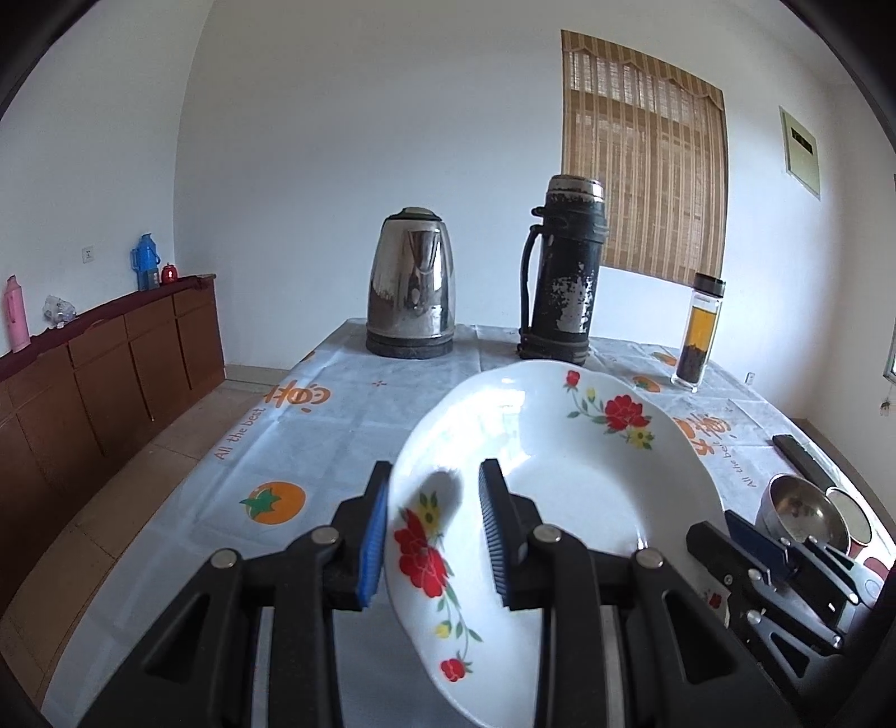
| the shiny steel kettle seen at (412, 276) measured width | 141 millimeters |
| distance from the shiny steel kettle seen at (412, 276) to the plate seen at (605, 466) | 443 millimeters |
| sensor-to-shiny steel kettle seen at (412, 276) distance | 525 millimeters |
